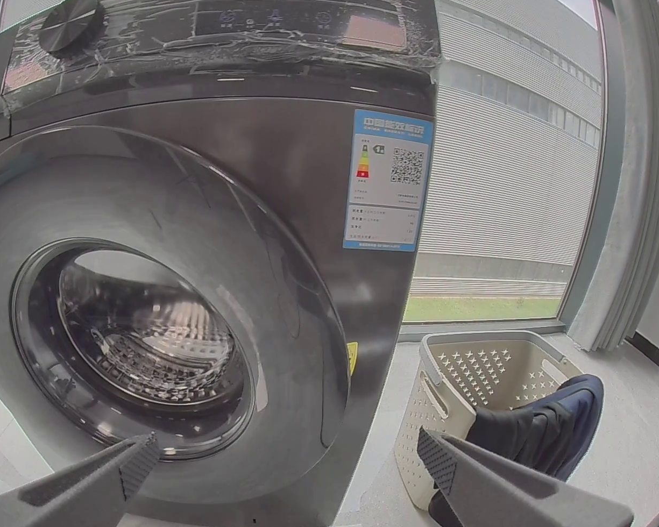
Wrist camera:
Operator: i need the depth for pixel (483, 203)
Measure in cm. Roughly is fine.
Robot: 113
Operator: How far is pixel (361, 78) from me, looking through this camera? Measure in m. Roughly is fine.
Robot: 0.19
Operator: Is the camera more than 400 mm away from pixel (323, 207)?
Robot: no
